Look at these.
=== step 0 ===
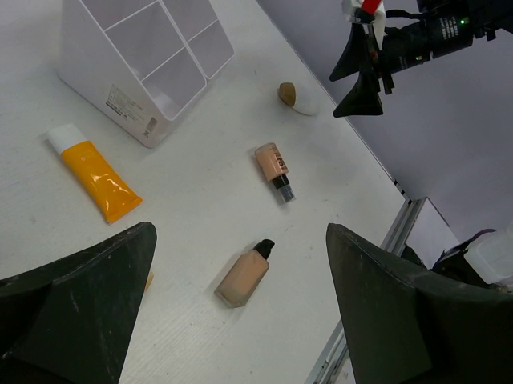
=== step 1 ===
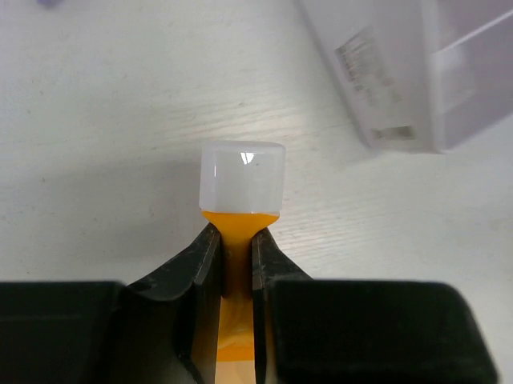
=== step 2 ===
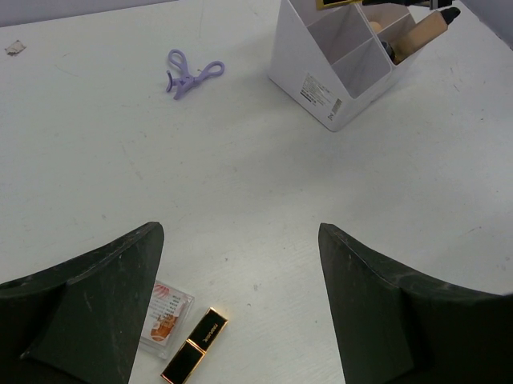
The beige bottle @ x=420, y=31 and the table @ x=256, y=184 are 31.2cm apart.
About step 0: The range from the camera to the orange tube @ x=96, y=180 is 33.8cm.
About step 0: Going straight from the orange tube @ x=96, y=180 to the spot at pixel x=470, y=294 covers 34.8cm.
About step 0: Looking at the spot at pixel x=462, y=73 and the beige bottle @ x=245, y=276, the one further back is the spot at pixel x=462, y=73.
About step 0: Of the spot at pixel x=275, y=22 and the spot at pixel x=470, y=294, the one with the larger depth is the spot at pixel x=275, y=22.
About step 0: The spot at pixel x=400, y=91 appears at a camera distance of 68.0cm.
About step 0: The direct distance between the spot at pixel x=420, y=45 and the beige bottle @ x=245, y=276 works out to 39.0cm.
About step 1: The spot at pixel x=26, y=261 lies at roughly 20.4cm from the camera.
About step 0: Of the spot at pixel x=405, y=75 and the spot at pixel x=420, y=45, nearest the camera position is the spot at pixel x=420, y=45.
